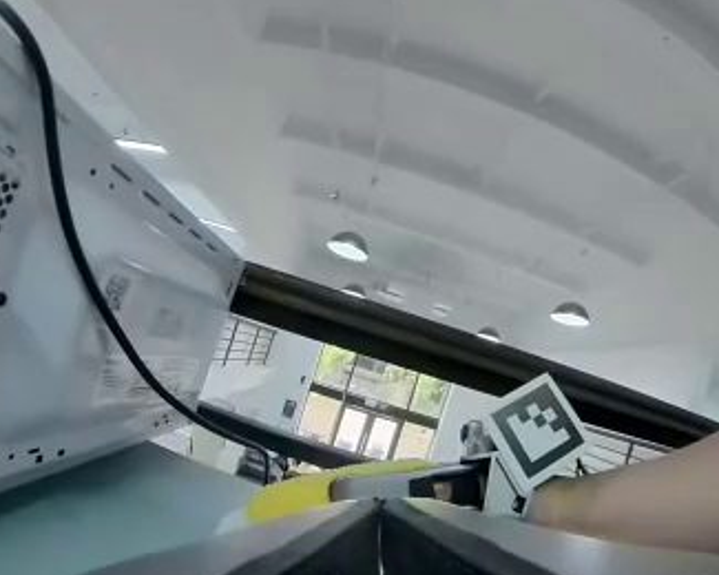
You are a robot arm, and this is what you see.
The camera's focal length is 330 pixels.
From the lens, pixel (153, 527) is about 0.6 feet away.
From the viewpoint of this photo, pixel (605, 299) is 16.1 feet away.
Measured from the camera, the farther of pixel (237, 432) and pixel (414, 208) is pixel (414, 208).
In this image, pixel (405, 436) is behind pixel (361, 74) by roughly 10.4 feet.
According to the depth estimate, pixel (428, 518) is 0.3 feet from the camera.
